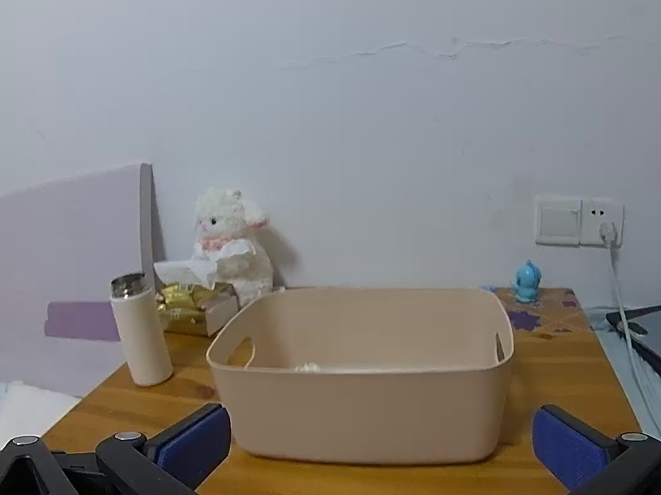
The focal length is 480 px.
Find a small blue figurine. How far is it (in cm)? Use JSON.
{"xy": [526, 282], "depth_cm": 80.6}
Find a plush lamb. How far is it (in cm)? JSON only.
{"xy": [230, 247], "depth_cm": 81.9}
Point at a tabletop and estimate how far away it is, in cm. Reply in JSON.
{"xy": [557, 362], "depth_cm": 61.9}
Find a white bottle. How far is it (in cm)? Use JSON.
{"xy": [141, 330], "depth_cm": 58.0}
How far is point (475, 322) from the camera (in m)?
0.573
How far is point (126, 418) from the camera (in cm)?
53.4
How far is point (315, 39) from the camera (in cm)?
77.1
